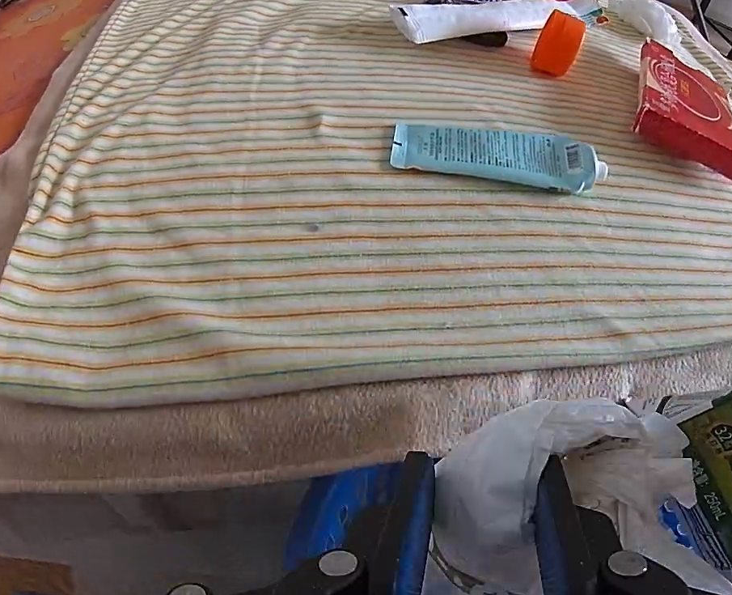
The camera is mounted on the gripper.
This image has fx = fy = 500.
Query: Could you estimate how far the white tube at x=470, y=20 is from the camera?
Result: 29.6 cm
Query: How far from the camera would you say the teal tube at x=492, y=155 is?
Result: 22.5 cm
Query: The red box at x=688, y=107 is how far from the camera?
Result: 25.4 cm
Query: How far does the striped blanket at x=315, y=195 lie from the point of view of this shot?
Result: 21.4 cm
Query: Work out whether the crumpled white plastic bag at x=518, y=480 or the orange cap at x=559, y=43 is the more distant one.
Result: the orange cap
Query: how far behind the surface at x=359, y=136, depth-wise, is the surface at x=172, y=583?
Result: 13.4 cm
Query: Give me the depth of the surface at x=524, y=261.
Result: 20.3 cm
